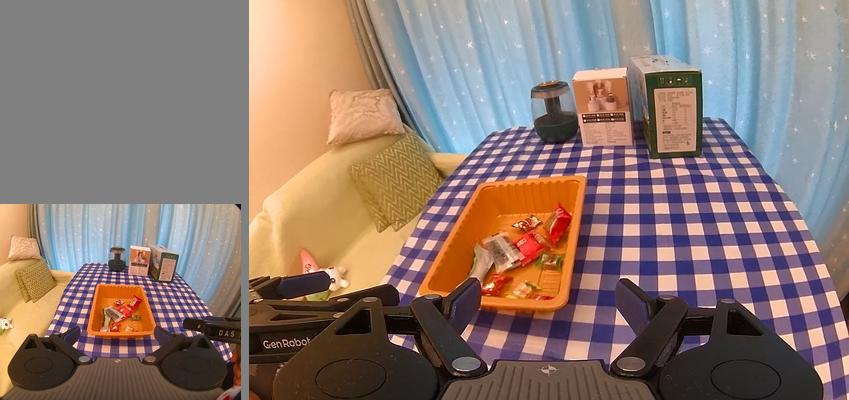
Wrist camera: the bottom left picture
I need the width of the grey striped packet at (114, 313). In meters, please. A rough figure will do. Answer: approximately 0.04 meters
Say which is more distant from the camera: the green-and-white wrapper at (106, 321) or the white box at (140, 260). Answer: the white box
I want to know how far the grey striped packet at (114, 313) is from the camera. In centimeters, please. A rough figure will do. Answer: approximately 43 centimeters
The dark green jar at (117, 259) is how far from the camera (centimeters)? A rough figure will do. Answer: approximately 76 centimeters
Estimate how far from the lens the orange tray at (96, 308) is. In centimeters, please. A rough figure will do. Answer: approximately 41 centimeters
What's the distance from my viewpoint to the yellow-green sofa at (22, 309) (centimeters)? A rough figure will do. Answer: approximately 84 centimeters
